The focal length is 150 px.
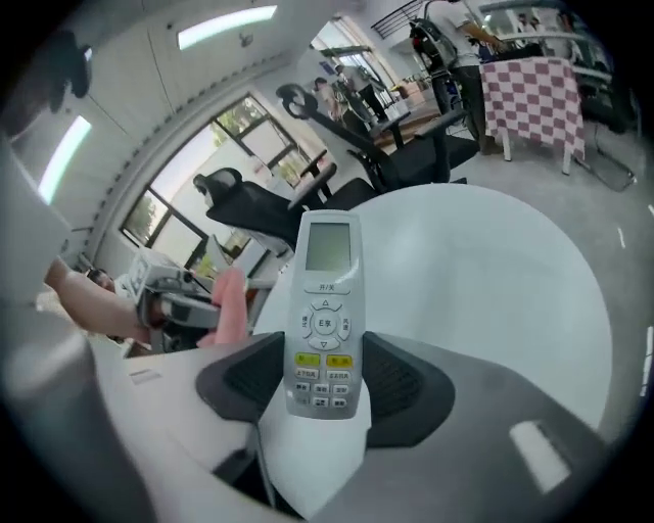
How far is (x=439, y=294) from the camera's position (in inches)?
5.18

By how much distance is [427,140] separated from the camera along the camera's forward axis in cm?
67.5

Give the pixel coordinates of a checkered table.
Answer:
(536, 92)

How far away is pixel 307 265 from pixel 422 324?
0.407 feet

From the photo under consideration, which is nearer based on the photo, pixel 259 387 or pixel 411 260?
pixel 259 387

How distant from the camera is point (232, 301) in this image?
15.6 centimetres

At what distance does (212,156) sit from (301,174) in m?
2.595

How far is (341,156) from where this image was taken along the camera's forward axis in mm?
2638

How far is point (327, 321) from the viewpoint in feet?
0.296

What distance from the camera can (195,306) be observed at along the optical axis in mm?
148

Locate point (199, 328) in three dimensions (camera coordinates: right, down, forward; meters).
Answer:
(-0.154, 0.086, 0.148)

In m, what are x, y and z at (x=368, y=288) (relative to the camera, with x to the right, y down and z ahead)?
(0.055, 0.039, 0.191)

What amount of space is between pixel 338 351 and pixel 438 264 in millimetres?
143

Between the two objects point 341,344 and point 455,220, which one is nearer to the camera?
point 341,344

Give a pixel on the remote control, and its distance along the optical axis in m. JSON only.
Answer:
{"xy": [325, 305], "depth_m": 0.094}

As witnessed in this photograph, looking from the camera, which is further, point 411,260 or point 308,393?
point 411,260

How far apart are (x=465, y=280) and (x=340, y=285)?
12.9cm

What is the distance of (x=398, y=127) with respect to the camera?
0.811 meters

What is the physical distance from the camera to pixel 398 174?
628 millimetres
